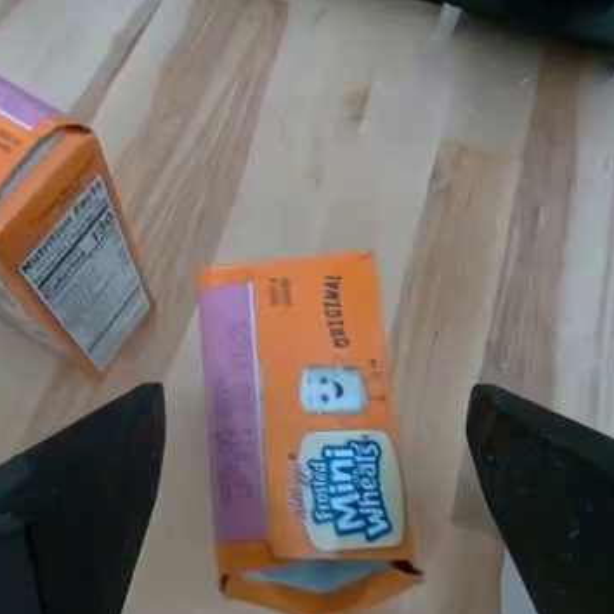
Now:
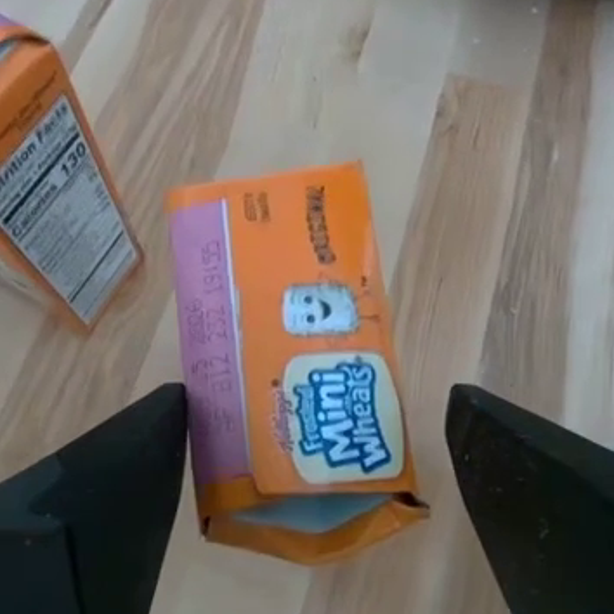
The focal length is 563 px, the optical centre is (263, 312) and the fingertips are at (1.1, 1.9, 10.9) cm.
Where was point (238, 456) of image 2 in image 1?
[257, 521]
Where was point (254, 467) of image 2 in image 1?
[271, 533]
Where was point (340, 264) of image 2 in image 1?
[353, 348]
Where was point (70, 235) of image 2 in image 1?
[93, 293]
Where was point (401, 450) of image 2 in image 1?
[401, 520]
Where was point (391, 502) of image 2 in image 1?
[390, 568]
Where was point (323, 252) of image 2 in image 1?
[338, 336]
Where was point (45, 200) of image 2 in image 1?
[75, 265]
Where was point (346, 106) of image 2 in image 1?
[347, 167]
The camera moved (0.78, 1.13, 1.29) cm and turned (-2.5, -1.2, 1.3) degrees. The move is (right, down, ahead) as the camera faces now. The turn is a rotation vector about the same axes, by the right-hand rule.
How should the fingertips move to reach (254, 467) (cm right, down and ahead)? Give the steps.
Match in image 1: (271, 533)
Lens distortion: small
Without the rotation = (271, 533) rotated by (2.5, 1.2, -1.3) degrees = (287, 505)
Shift in y = 505 - 467 = 38 px
Pixels from centre = 505 - 312 = 193 px
Depth = (focal length * move down - pixels from centre * move ahead) / shift = (563 * 1.13 - 193 * 1.29) / 38 = (636.19 - 248.97) / 38 = 387.22 / 38 = 10.2 cm
Right of the camera = (x - centre x) * depth / focal length = (254 - 263) * 10.2 / 563 = -0.2 cm
Down from the camera = (y - centre y) * depth / focal length = (467 - 312) * 10.2 / 563 = 2.8 cm
Offset = (right, down, depth) - fingertips = (-0.2, 2.8, 10.2) - (1.1, 1.9, 10.9) = (-1.3, 0.9, -0.7) cm
Between the fingers? yes
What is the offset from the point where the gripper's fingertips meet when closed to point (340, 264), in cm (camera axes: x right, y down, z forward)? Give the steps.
Match in image 1: (353, 348)
Lens distortion: small
Without the rotation = (353, 348) rotated by (2.5, 1.2, -1.3) degrees = (365, 321)
Shift in y = 321 - 264 = 57 px
Pixels from centre = 321 - 312 = 9 px
Depth = (focal length * move down - pixels from centre * move ahead) / shift = (563 * 1.13 - 9 * 1.29) / 57 = (636.19 - 11.61) / 57 = 624.58 / 57 = 11.0 cm
Right of the camera = (x - centre x) * depth / focal length = (340 - 263) * 11.0 / 563 = 1.5 cm
Down from the camera = (y - centre y) * depth / focal length = (264 - 312) * 11.0 / 563 = -0.9 cm
Offset = (right, down, depth) - fingertips = (1.5, -0.9, 11.0) - (1.1, 1.9, 10.9) = (0.4, -2.8, 0.1) cm
Between the fingers? no
